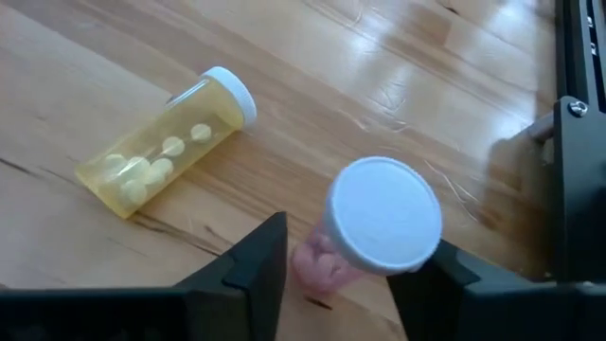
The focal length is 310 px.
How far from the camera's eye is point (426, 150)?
0.16 m

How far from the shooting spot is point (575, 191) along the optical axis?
139 mm

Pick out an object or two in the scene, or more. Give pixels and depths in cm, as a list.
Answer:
- yellow bottle [167, 142]: 12.0 cm
- pink bottle [380, 223]: 6.3 cm

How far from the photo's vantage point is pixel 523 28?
248mm

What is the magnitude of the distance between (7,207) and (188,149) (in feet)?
0.20

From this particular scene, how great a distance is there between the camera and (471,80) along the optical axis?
20.0 centimetres

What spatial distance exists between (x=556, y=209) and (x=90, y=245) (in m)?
0.19

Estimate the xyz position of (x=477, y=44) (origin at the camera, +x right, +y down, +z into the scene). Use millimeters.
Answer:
(122, -91, 221)

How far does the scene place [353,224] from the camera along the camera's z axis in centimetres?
6.2

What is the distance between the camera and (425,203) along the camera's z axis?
67 millimetres

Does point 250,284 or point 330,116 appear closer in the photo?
point 250,284

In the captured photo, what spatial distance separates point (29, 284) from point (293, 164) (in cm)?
10.0

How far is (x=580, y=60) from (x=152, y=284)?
0.28m

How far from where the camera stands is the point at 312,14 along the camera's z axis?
0.19m

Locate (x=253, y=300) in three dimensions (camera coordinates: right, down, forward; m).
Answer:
(-0.011, 0.026, 0.062)

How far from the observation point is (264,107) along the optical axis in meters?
0.15

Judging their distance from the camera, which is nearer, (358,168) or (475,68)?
(358,168)

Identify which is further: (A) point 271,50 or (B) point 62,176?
(A) point 271,50
